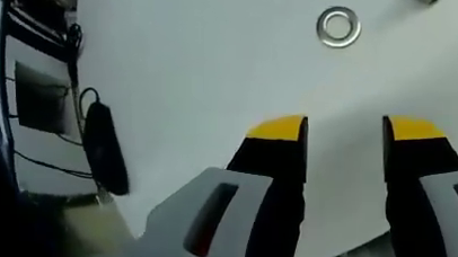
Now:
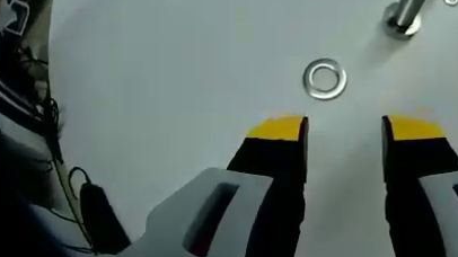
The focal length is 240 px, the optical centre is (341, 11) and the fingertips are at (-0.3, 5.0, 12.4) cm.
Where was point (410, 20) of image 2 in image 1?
out of view
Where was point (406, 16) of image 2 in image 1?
out of view
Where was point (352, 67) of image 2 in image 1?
[368, 19]
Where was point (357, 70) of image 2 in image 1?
[373, 23]
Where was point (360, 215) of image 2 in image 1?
[362, 180]
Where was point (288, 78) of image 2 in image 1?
[303, 21]
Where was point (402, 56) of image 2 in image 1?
[422, 19]
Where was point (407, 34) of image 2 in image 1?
out of view
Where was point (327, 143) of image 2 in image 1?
[331, 91]
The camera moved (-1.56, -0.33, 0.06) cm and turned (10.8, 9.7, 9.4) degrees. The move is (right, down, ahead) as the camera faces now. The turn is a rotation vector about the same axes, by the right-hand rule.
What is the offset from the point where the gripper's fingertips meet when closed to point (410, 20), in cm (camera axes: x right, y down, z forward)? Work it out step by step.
Same point in image 1: out of view, so can't triangulate
Depth ≈ 20.5 cm
Right of the camera = (x − centre x) × depth ÷ focal length = (410 − 341) × 20.5 ÷ 240 = 5.9 cm
Down from the camera = (y − centre y) × depth ÷ focal length = (20 − 11) × 20.5 ÷ 240 = 0.8 cm
From the fingertips = (right, down, depth) − fingertips = (5.9, 0.8, 20.5) − (-0.3, 5.0, 12.4) = (6.2, -4.2, 8.1) cm
Would closing now pinch that exact spot? no
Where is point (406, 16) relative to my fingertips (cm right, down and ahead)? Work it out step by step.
Same point in image 1: out of view, so can't triangulate
Depth ≈ 20.0 cm
Right of the camera = (x − centre x) × depth ÷ focal length = (406 − 341) × 20.0 ÷ 240 = 5.4 cm
Down from the camera = (y − centre y) × depth ÷ focal length = (16 − 11) × 20.0 ÷ 240 = 0.4 cm
From the fingertips = (right, down, depth) − fingertips = (5.4, 0.4, 20.0) − (-0.3, 5.0, 12.4) = (5.7, -4.6, 7.6) cm
Would closing now pinch that exact spot? no
